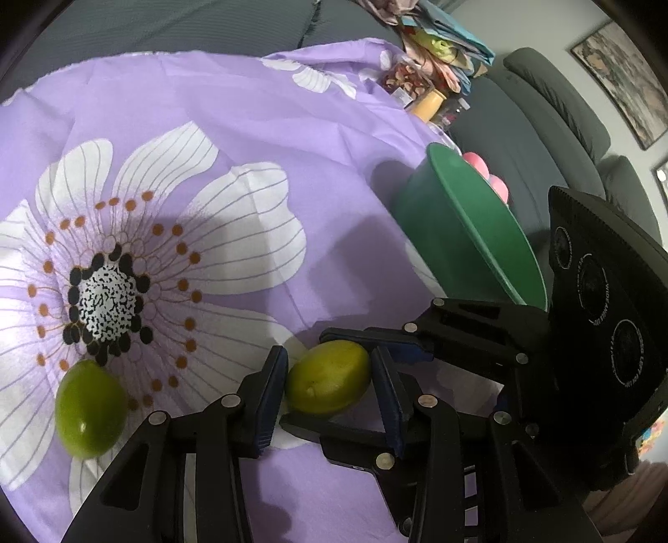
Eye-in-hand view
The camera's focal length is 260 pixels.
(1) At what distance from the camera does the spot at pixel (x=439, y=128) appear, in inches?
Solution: 24.0 in
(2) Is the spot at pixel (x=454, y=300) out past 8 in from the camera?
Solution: nope
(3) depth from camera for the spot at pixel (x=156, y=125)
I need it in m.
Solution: 0.126 m
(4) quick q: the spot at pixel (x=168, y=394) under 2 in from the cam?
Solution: nope
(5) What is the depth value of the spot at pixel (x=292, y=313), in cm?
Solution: 14.2 cm
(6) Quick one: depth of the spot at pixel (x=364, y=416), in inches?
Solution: 5.4 in
